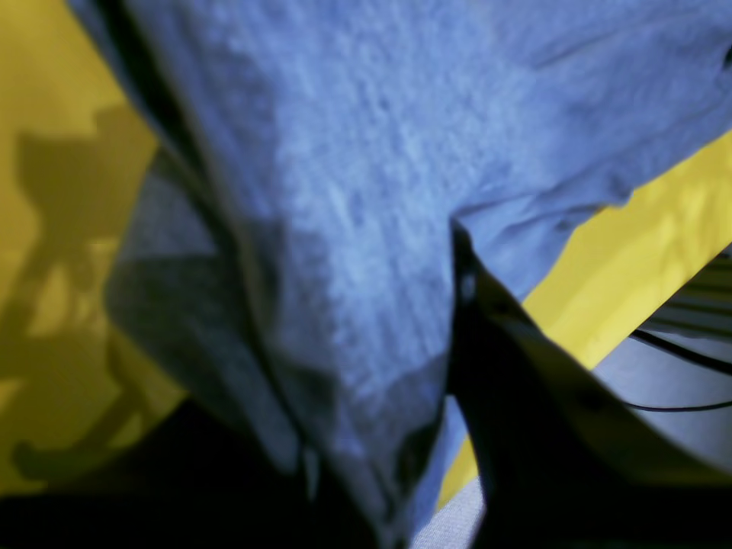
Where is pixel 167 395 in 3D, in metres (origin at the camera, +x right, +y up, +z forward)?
(-0.094, -0.057, 0.203)

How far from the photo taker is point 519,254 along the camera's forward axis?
0.216m

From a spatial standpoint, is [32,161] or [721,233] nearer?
[32,161]

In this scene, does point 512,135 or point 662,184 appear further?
point 662,184

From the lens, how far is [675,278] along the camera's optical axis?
0.287 meters

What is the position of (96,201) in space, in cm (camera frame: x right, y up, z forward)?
(-11.7, 3.2, 19.0)

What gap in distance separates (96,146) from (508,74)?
0.194 m

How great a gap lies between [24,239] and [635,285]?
346 mm

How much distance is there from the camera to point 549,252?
22.7 centimetres

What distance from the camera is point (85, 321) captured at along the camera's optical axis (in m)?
0.193

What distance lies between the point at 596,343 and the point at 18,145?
32.5 centimetres

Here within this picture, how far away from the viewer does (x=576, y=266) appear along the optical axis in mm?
261

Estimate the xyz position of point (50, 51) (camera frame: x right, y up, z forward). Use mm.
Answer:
(-130, 92, 181)

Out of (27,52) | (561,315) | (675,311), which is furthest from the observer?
(675,311)

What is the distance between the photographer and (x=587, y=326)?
264mm

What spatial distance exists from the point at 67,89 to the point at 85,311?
0.095 meters

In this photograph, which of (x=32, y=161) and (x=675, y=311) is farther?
(x=675, y=311)

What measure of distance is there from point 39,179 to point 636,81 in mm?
307

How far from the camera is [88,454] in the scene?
19.8 centimetres

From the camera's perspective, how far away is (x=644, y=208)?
27.6 centimetres

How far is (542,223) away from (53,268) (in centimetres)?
23.4

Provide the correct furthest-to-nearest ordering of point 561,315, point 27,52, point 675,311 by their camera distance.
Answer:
point 675,311 → point 561,315 → point 27,52

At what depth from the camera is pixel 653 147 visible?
0.245 meters
